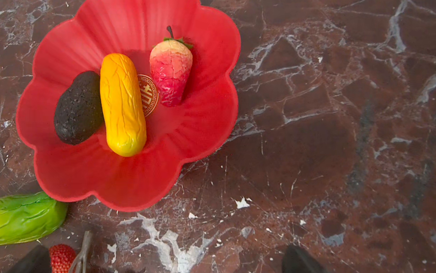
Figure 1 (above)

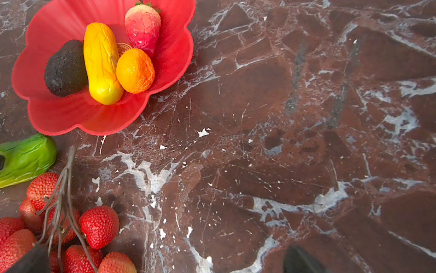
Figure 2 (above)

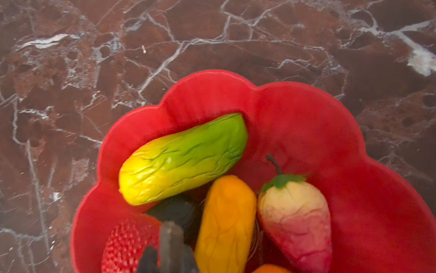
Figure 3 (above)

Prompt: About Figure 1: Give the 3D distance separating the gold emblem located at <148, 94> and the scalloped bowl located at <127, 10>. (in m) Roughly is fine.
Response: approx 0.11 m

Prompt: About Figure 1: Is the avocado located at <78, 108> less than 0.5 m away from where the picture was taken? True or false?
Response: True.

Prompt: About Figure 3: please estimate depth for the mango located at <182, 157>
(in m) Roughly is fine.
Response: I'd say 0.20 m.

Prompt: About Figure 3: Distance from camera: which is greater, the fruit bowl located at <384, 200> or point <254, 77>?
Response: Point <254, 77> is further.

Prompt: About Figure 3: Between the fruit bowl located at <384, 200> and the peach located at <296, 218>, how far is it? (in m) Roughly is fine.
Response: They're about 0.06 m apart.

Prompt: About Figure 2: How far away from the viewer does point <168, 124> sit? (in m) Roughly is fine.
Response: About 0.29 m.

